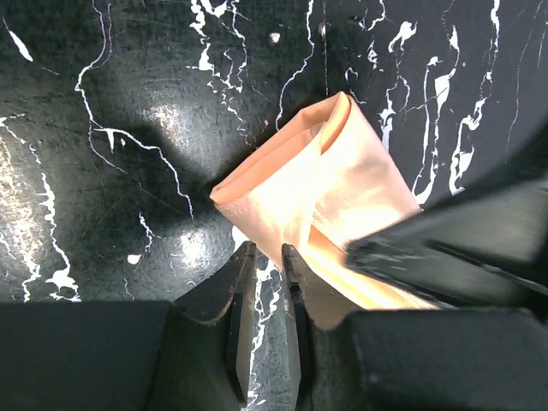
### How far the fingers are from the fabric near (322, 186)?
1.7 inches

